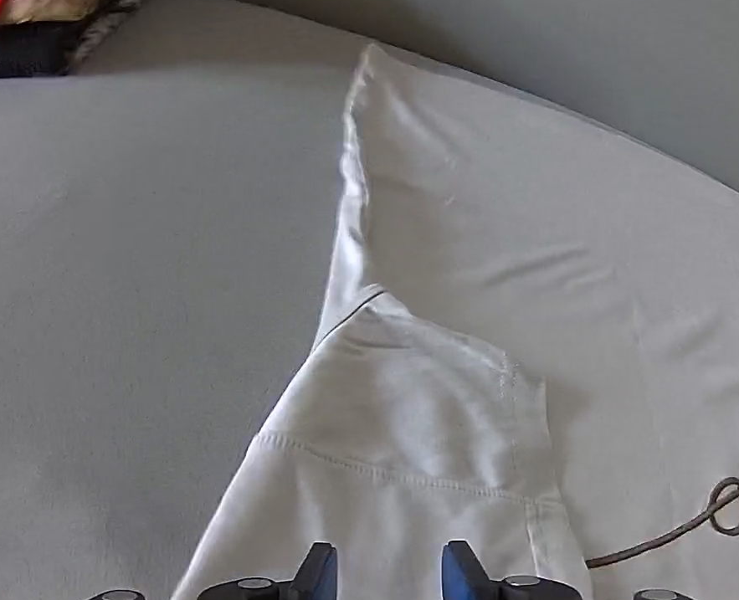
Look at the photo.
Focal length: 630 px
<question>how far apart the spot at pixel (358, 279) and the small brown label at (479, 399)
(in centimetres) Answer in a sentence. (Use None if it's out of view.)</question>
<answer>None</answer>
<question>Which sits closer to the camera, the spot at pixel (404, 392) or the spot at pixel (555, 548), in this frame? Answer in a sentence.</question>
<answer>That would be the spot at pixel (555, 548).</answer>
<question>what depth is the pale shirt at (557, 289) at
(in centimetres) Tell me briefly. (Use None if it's out of view.)</question>
<answer>Roughly 35.6 cm from the viewpoint.</answer>
<question>From the spot at pixel (262, 231), how far is the spot at pixel (137, 408) (centimetres)? Answer in a sentence.</question>
<answer>It's about 13.3 cm.</answer>
